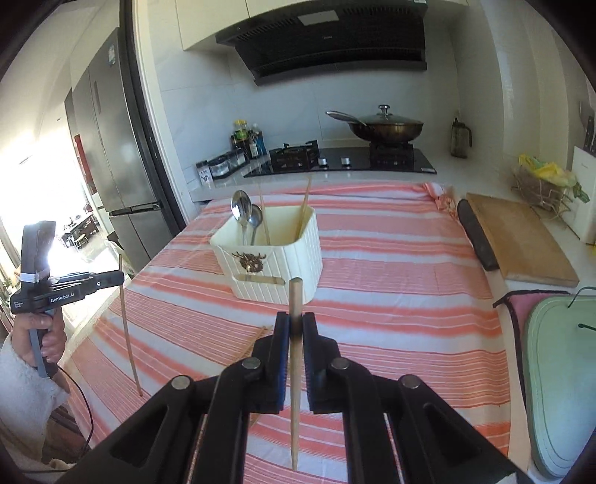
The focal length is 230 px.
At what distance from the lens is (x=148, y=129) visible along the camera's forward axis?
692 millimetres

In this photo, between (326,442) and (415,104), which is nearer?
(326,442)

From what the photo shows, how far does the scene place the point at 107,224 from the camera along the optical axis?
196.9 cm

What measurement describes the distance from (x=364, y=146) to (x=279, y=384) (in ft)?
4.072

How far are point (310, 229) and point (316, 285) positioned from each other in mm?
107

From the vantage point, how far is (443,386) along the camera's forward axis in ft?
0.698

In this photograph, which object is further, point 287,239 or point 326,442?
point 287,239

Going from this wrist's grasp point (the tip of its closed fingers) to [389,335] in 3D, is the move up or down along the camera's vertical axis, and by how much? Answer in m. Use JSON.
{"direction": "down", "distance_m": 0.077}

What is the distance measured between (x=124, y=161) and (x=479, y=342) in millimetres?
1456

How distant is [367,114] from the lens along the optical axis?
38.25 inches

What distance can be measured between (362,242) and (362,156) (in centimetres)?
56.2

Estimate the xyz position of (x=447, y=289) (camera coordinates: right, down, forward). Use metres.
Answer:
(0.262, 0.056, 0.326)

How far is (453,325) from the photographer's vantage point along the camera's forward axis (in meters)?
0.274

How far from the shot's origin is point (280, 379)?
0.074 metres

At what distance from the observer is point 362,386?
66 millimetres

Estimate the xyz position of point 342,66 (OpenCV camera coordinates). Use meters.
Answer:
(0.228, -0.905, 0.786)

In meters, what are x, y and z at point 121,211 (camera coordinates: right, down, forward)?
(-1.122, -0.297, 1.162)

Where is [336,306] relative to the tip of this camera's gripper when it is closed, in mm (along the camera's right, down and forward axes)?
(68, 45, 234)

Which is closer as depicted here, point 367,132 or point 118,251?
point 367,132

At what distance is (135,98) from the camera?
0.600 meters

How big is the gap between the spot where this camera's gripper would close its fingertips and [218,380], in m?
0.066

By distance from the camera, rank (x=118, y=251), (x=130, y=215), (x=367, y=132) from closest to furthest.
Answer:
(x=367, y=132), (x=130, y=215), (x=118, y=251)

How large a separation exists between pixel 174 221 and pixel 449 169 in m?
1.196

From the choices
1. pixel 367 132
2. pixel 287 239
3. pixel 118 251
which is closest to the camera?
pixel 287 239

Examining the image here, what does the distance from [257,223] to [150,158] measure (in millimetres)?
753

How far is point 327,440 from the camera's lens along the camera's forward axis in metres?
0.200

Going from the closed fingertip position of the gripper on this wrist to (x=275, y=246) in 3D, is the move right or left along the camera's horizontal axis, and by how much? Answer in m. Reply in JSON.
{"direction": "left", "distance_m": 0.026}
